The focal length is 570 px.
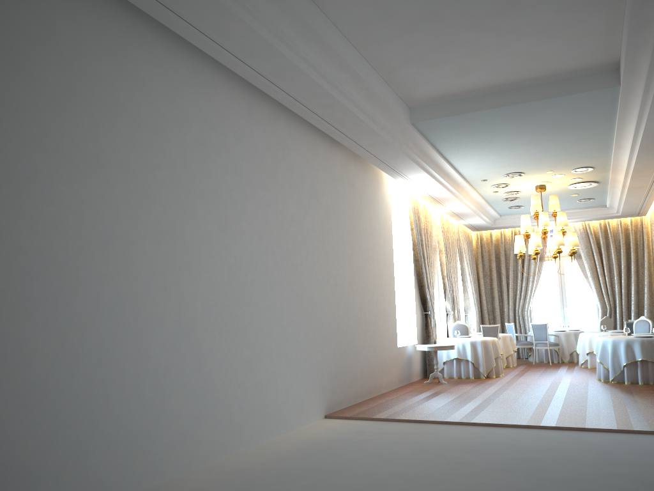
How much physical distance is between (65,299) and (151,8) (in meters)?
2.59

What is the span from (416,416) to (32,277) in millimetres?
5397

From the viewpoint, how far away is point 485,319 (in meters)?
18.0

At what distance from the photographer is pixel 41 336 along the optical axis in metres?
4.02

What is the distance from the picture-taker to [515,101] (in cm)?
814

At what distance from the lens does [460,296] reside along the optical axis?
17335 millimetres

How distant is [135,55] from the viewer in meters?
5.13

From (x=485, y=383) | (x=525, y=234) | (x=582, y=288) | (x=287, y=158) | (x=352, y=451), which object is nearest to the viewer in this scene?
(x=352, y=451)

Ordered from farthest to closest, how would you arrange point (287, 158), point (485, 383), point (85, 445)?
1. point (485, 383)
2. point (287, 158)
3. point (85, 445)

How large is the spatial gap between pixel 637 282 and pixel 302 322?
12.9 metres

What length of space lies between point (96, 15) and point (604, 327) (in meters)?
13.7

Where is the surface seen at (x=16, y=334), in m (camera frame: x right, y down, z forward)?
(-2.11, 0.60, 3.85)

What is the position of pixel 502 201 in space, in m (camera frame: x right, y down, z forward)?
(4.65, -1.17, 14.95)

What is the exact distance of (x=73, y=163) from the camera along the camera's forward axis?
4.40m

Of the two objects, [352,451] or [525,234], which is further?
[525,234]

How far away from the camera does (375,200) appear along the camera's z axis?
35.1ft

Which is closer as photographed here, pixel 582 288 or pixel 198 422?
pixel 198 422

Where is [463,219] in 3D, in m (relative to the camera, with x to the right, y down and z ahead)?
(3.88, -0.74, 16.12)

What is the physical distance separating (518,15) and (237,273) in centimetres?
418

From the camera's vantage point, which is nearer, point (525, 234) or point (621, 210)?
point (525, 234)

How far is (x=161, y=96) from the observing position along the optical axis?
5403 mm

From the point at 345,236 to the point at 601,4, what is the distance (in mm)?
4807

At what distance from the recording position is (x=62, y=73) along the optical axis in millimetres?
4378
